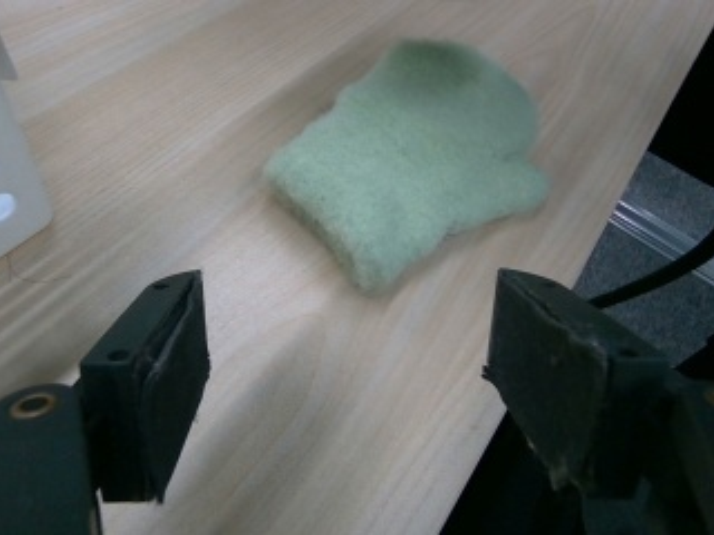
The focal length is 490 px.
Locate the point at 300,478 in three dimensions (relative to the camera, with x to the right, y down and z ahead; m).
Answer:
(-0.015, 0.057, 0.129)

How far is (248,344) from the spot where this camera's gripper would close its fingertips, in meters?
0.05

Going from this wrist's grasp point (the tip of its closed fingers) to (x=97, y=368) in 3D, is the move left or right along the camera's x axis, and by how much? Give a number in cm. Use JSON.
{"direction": "left", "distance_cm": 3.4}

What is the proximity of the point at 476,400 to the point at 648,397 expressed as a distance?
92 millimetres

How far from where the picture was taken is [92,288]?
14.0cm

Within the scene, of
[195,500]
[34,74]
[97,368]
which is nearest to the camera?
[97,368]

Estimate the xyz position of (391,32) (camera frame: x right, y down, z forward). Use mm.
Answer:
(17, -116, 241)

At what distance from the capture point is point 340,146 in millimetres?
176

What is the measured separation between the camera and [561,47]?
267mm

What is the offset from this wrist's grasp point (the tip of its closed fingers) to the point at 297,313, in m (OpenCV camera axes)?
(-0.018, 0.007, 0.039)

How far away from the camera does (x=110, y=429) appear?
0.06 metres

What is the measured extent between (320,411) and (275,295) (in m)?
0.04

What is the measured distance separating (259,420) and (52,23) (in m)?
0.19

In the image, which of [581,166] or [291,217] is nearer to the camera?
[291,217]

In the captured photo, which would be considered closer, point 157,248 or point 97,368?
point 97,368

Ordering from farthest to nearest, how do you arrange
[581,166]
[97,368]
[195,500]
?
[581,166] > [195,500] > [97,368]

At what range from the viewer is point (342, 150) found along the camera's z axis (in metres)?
0.17

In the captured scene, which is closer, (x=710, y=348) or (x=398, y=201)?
(x=398, y=201)

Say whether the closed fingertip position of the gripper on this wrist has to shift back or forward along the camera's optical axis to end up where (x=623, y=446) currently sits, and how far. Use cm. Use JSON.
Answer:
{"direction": "back", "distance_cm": 4.8}

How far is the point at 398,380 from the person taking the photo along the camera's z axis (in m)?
0.15

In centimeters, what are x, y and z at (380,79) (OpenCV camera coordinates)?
(0.9, -7.9, 20.4)

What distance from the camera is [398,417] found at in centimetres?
14.4

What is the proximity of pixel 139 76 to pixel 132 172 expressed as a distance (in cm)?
5.1

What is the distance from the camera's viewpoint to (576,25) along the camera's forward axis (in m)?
0.28

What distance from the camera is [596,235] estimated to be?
0.20m

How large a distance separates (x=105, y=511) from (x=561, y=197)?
0.634ft

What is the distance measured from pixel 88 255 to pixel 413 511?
0.401 feet
